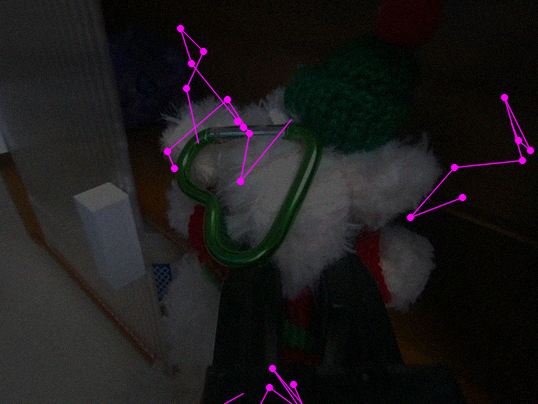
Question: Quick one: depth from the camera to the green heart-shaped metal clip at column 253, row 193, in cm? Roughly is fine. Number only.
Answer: 9

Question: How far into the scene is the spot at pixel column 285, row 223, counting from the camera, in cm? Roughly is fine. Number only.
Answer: 8

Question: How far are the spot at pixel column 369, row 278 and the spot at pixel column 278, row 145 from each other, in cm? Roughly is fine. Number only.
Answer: 4

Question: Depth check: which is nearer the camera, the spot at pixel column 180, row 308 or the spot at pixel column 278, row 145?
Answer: spot at pixel column 278, row 145

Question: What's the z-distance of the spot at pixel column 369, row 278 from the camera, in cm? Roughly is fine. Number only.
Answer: 8

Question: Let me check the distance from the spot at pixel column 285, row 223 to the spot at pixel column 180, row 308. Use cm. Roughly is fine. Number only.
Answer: 8

